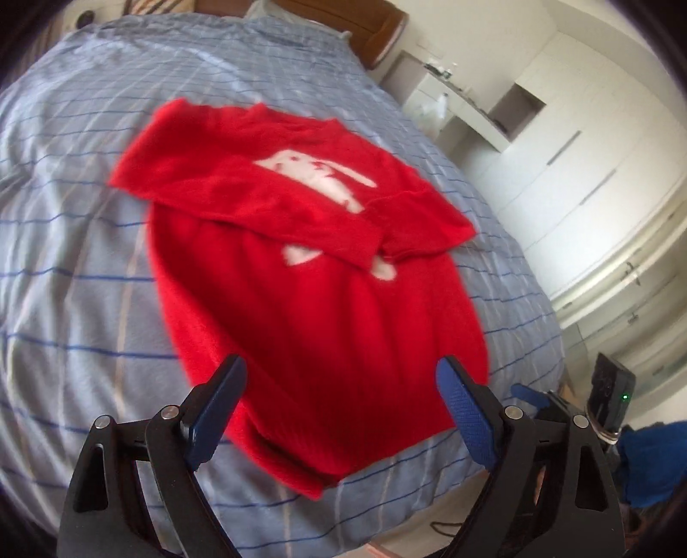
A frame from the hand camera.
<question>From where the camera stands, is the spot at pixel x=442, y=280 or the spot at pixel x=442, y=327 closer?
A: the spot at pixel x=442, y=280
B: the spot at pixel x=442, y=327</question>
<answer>B</answer>
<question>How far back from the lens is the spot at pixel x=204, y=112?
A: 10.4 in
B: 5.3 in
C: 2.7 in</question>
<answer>A</answer>
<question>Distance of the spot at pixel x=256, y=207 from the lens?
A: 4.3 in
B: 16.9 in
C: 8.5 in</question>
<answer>C</answer>
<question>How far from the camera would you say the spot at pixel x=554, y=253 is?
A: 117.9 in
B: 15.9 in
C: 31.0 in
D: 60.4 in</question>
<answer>D</answer>
